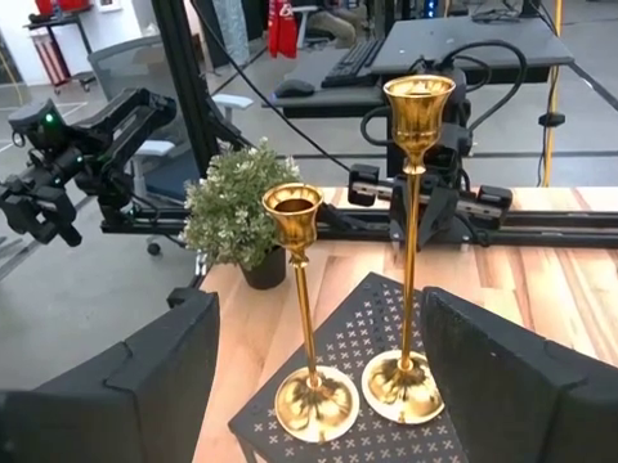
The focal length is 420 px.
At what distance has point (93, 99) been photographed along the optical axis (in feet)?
15.544

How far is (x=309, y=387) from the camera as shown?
1.069 ft

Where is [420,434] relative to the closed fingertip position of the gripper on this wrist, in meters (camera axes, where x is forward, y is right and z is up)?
(0.199, 0.078, -0.129)

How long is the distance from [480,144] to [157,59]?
2102mm

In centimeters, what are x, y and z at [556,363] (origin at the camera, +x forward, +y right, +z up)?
(6.8, 3.9, -2.1)

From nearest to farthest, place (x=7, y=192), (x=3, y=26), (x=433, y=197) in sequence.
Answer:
(x=433, y=197)
(x=7, y=192)
(x=3, y=26)

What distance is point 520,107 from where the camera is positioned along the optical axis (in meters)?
3.311

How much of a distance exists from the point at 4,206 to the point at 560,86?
4.117 m

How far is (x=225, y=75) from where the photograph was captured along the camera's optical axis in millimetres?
4837

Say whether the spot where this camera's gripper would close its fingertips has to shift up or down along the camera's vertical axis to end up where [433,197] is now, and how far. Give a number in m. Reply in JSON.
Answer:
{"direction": "up", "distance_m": 0.057}

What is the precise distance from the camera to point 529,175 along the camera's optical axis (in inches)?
97.87

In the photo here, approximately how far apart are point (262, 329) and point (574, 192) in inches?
24.55

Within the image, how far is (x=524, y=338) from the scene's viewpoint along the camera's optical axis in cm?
7.7

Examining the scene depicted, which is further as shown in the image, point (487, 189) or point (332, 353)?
point (487, 189)

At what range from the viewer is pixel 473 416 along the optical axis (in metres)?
0.085

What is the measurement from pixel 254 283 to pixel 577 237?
1.647 feet

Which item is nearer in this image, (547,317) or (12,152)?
(547,317)

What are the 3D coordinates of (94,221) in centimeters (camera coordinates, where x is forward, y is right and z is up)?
(258.5, -137.6, 6.1)

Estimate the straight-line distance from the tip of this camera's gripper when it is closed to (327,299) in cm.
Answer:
52.3

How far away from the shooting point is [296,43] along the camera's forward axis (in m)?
4.367

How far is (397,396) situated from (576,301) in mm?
385

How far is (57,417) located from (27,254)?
2.859 metres

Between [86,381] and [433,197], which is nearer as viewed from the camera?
[86,381]

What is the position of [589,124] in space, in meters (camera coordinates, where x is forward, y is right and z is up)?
(2.960, 1.912, 0.735)

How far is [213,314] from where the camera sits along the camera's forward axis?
0.088 m

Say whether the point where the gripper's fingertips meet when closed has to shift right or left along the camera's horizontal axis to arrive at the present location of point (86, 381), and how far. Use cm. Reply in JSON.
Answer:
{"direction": "left", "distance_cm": 3.5}

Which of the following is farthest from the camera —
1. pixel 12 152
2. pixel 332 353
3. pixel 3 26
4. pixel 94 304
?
pixel 3 26
